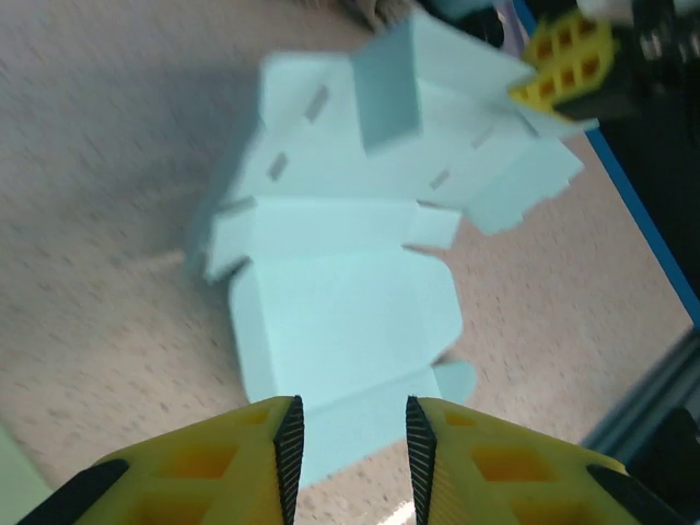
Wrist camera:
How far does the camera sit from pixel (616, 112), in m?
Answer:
~0.205m
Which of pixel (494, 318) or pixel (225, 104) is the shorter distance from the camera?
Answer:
pixel (225, 104)
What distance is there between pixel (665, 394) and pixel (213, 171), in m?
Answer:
~0.547m
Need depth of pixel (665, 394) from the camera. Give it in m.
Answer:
~0.490m
